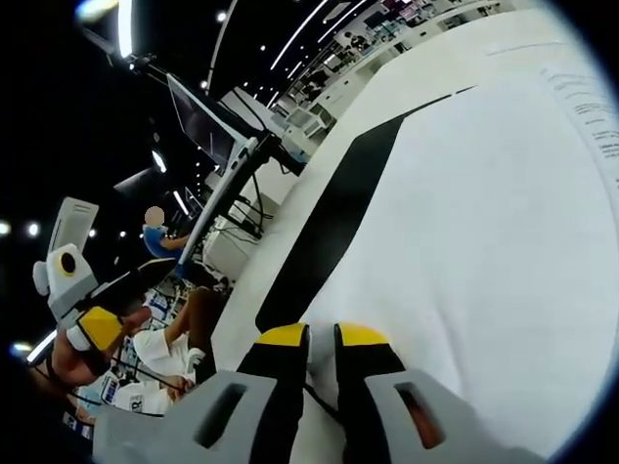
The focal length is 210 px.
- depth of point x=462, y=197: 9.7 cm
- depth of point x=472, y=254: 7.5 cm
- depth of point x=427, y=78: 23.7 cm
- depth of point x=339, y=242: 18.2 cm
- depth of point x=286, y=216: 36.3 cm
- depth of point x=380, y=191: 17.4 cm
